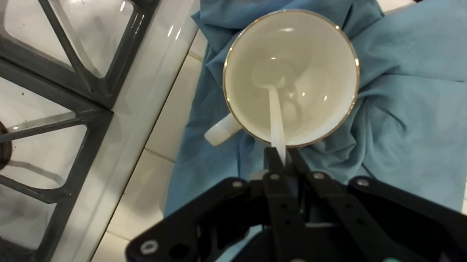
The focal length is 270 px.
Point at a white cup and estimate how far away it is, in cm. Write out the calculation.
Position in the image: (321, 124)
Edges: (250, 133), (332, 22)
Span in the image = √((332 − 250)² + (133 − 22)²) = 138 px
Actual span ≈ 9.1 cm
Depth = focal length × actual span ÷ span in the image = 270 × 9.1 ÷ 138 = 17.8 cm
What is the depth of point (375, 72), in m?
0.23
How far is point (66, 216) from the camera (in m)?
0.32
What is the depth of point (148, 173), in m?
0.30
